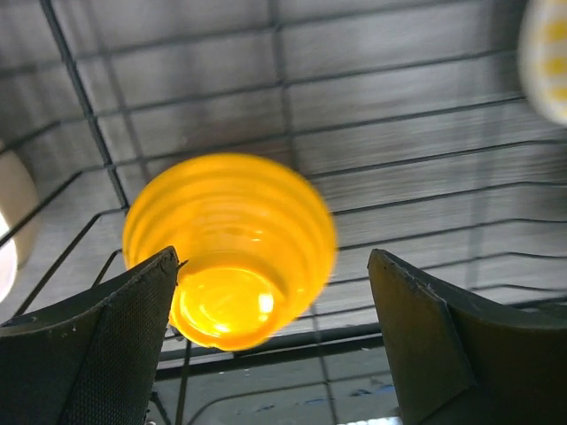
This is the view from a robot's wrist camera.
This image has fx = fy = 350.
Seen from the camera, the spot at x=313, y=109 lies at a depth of 20.3 cm.
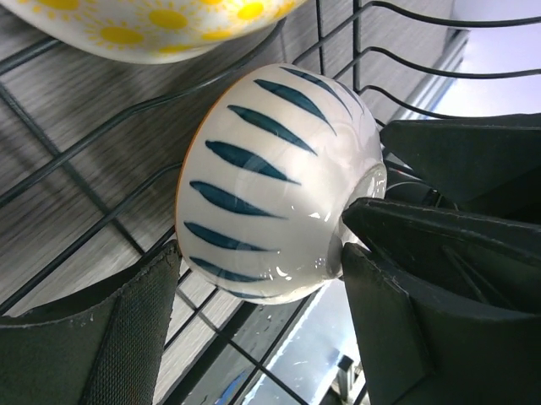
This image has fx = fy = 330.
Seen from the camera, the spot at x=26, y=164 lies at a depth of 10.5 cm.
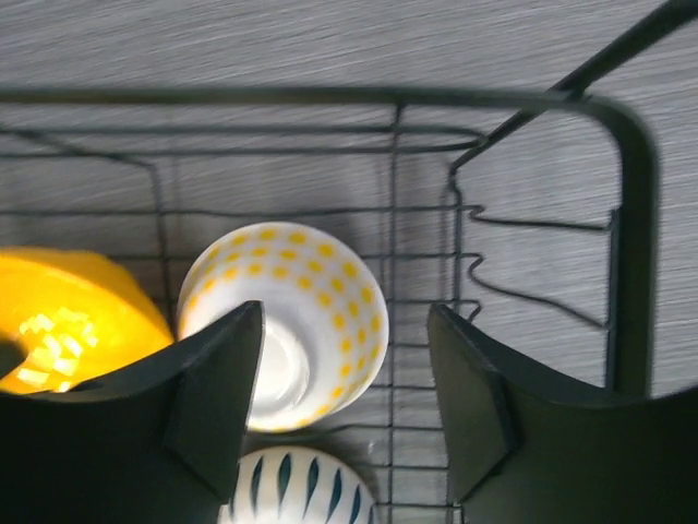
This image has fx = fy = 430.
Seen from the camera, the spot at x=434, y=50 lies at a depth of 24.0 cm.
